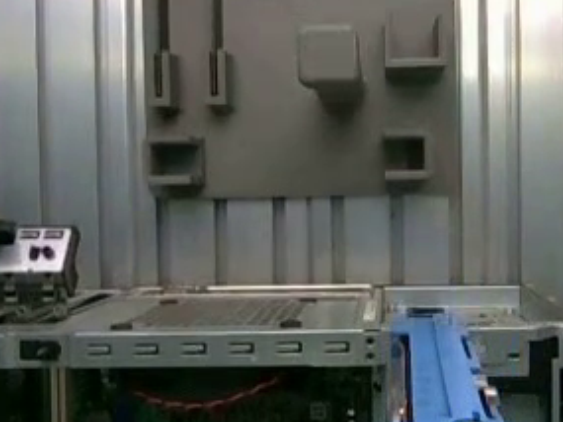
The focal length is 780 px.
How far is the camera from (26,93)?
0.557 metres

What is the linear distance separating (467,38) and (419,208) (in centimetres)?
11.9

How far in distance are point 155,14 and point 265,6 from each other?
72mm

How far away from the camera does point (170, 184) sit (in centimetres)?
50.0

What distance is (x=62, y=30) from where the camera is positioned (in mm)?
552

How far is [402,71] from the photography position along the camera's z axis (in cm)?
49.0

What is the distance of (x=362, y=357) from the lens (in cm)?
35.7

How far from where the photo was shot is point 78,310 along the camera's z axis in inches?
17.73

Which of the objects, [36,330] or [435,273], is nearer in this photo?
[36,330]

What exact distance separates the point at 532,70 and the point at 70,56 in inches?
12.30

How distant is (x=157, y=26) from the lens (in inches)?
20.68

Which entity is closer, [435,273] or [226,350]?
[226,350]

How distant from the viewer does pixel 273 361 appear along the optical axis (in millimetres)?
362

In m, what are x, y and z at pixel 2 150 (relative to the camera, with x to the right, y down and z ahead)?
(-0.188, -0.041, 0.561)

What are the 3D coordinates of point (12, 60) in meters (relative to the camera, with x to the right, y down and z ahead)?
(-0.180, -0.102, 0.558)

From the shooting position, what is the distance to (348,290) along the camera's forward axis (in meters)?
0.513

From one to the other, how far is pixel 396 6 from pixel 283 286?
20.0 centimetres

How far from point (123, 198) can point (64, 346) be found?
0.188 m

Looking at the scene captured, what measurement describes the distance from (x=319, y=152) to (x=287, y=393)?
0.160 meters

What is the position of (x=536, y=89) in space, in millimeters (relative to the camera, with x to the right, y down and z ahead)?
(171, -82, 508)
